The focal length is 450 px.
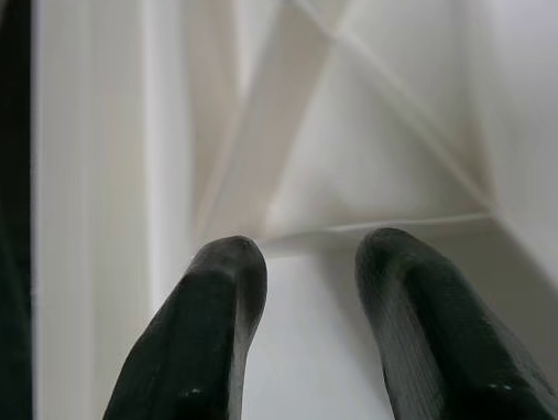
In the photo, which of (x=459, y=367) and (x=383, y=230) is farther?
(x=383, y=230)

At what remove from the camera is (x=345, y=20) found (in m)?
0.142

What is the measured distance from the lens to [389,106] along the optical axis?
5.11 inches

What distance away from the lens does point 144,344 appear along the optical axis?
0.063 meters

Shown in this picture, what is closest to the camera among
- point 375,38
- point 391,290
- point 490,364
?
point 490,364

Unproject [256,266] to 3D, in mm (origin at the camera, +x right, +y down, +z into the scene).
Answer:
(-4, 11, 89)

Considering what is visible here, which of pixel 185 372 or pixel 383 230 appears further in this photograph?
pixel 383 230

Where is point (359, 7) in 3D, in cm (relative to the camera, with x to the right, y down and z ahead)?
(2.5, -6.2, 13.9)

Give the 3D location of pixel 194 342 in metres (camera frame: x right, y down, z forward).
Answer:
(-0.012, 0.018, 0.062)

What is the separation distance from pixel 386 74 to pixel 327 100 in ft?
0.066

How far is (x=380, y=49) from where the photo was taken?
5.26 inches

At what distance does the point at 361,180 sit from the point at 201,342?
0.265 ft

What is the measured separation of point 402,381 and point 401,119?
75 mm

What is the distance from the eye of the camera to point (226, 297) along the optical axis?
7.0cm

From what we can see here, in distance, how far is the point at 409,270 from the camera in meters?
0.075

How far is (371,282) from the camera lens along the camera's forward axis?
9.0 centimetres

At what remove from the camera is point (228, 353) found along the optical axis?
0.062 m

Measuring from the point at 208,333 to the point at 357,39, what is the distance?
0.355 ft

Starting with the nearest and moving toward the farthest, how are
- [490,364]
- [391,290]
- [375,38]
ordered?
[490,364]
[391,290]
[375,38]

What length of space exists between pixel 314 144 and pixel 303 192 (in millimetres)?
16

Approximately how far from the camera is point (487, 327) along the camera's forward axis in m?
0.063

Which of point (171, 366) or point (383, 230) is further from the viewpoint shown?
point (383, 230)

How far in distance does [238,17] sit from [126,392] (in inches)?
5.71
